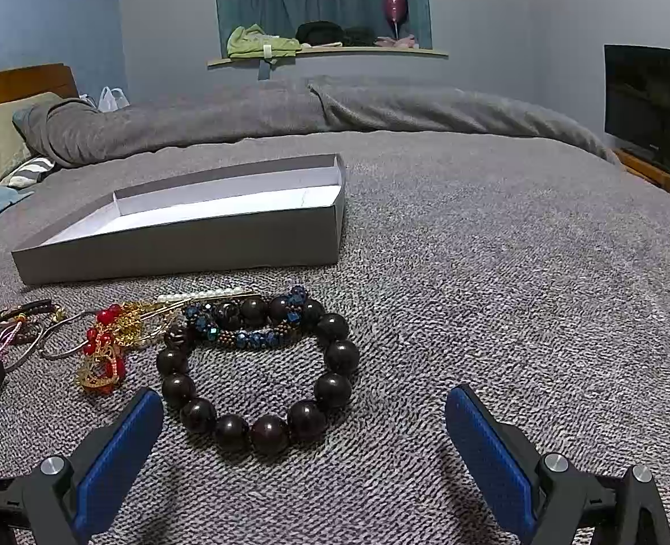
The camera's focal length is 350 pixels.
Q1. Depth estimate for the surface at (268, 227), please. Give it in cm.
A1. 20.3 centimeters.

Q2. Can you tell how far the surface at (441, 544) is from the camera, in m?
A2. 0.085 meters.

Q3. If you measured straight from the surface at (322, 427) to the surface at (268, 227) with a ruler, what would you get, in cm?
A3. 12.1 centimeters.

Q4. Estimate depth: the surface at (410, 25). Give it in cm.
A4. 216.2 centimeters.

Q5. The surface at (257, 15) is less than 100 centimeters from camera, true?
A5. No.

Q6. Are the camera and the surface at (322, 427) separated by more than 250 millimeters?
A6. No.

